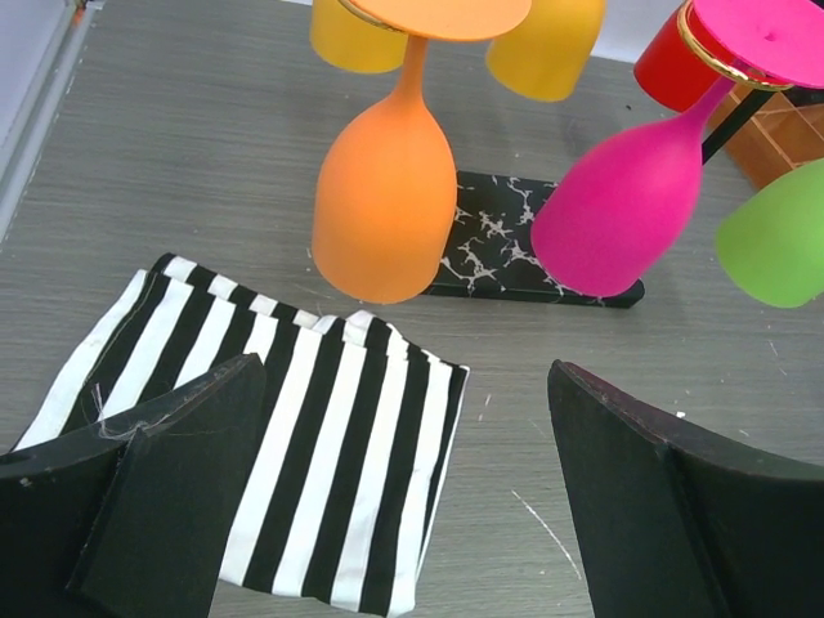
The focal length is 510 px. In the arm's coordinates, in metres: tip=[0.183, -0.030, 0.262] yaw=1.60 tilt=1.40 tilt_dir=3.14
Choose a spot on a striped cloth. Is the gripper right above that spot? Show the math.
Striped cloth: at (332, 524)
Going straight down, the gripper lands at: (342, 500)
Error right in the picture ≈ -0.005 m
Error up in the picture ≈ -0.017 m
Picture right, in the arm's axes = (cos(yaw), sin(yaw)) = (cos(1.60), sin(1.60)) = (-0.029, 1.000)
Picture up, in the arm's axes = (-sin(yaw), cos(yaw)) = (-1.000, -0.029)
Move = error right * picture right + error up * picture up = -0.005 * (-0.029, 1.000) + (-0.017) * (-1.000, -0.029) = (0.017, -0.005) m
New position = tip + move = (0.183, -0.030) + (0.017, -0.005) = (0.200, -0.035) m
Length of the move = sqrt(0.017^2 + (-0.005)^2) = 0.018 m
Lined up (within 0.02 m)? 0.018 < 0.02, so yes
